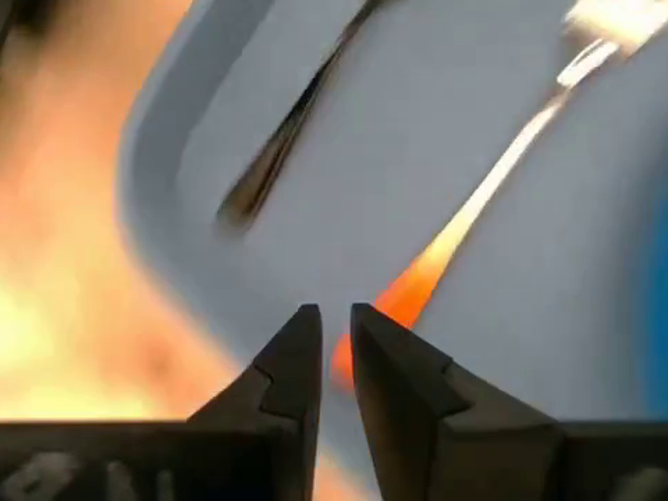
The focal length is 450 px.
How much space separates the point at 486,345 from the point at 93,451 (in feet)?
0.489

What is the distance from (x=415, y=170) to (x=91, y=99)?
170mm

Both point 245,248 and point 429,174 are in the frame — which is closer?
point 429,174

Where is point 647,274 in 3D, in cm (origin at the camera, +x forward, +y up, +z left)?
(14.7, -0.8, -9.7)

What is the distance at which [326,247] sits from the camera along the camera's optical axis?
0.593 feet

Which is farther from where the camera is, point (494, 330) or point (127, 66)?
point (127, 66)

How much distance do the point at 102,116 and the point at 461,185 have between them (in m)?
0.177

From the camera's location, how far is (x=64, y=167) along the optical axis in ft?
0.741

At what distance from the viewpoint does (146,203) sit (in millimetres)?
191

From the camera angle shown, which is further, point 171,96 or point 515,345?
point 171,96

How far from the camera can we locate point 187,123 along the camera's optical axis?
198 mm

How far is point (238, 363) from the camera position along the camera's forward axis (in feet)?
0.547

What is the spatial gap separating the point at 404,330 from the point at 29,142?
24.3 centimetres

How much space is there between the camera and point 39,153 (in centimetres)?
23.2

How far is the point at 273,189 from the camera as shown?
18.8 centimetres

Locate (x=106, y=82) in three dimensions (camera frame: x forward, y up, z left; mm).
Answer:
(219, 85, 115)

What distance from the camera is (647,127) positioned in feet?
0.490

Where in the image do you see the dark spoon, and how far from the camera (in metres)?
(298, 118), 0.185 metres

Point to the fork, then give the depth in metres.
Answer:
[508,153], 0.162 metres
